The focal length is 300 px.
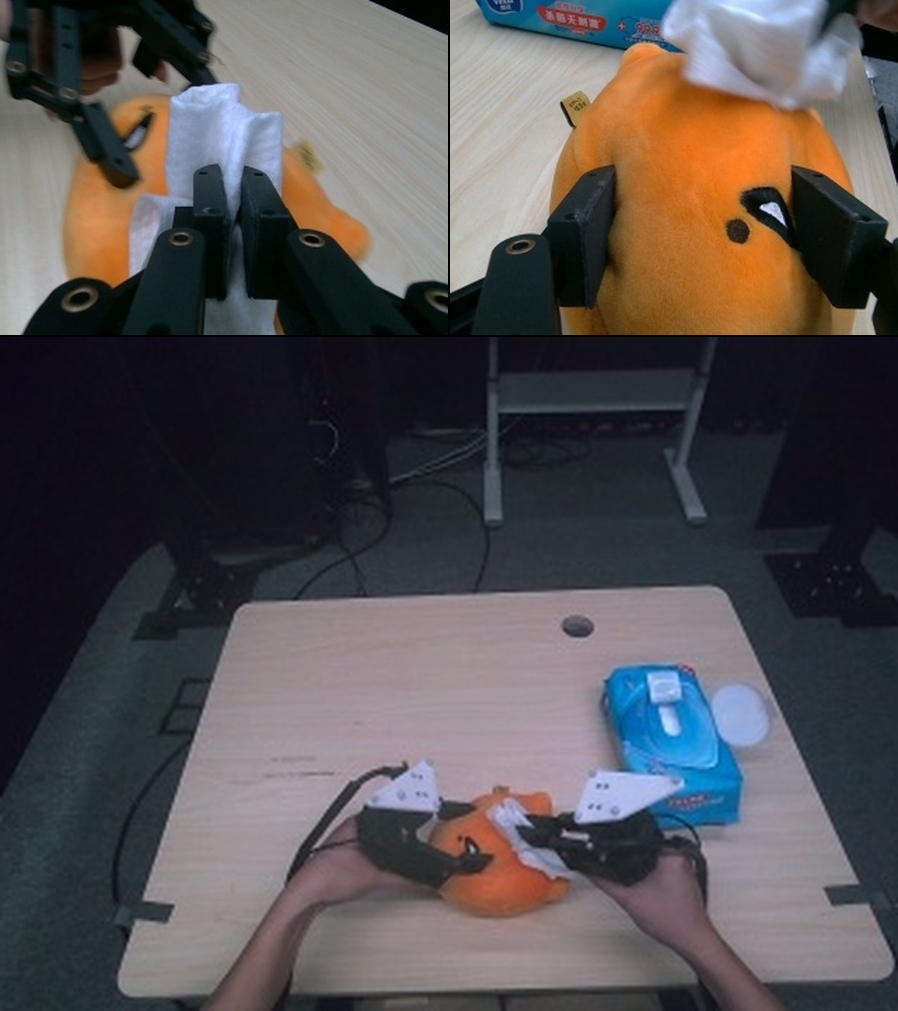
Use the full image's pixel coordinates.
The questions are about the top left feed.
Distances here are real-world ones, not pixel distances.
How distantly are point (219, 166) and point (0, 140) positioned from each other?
240 mm

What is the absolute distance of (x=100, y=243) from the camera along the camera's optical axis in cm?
10.6

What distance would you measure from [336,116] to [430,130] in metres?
0.087

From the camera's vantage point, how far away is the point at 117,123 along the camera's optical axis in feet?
0.481

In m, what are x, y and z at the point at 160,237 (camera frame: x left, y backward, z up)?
(0.015, -0.069, -0.016)

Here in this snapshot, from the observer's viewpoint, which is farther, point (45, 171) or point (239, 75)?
point (239, 75)

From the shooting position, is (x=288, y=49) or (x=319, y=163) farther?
(x=288, y=49)

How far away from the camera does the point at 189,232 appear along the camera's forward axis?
0.233ft

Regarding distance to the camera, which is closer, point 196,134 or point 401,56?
point 196,134

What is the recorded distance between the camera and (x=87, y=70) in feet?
0.601

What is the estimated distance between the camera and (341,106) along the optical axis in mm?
318

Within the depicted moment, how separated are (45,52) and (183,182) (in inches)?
3.82

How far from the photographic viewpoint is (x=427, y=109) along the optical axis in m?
0.327

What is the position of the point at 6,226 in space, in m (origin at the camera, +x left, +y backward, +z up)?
(0.147, -0.192, -0.040)

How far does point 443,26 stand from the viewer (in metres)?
1.377

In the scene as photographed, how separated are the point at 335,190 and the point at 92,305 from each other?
0.218 meters

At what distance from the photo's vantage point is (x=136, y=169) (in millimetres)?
117

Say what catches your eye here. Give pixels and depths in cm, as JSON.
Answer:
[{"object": "white tissue", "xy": [219, 143], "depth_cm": 10.5}]
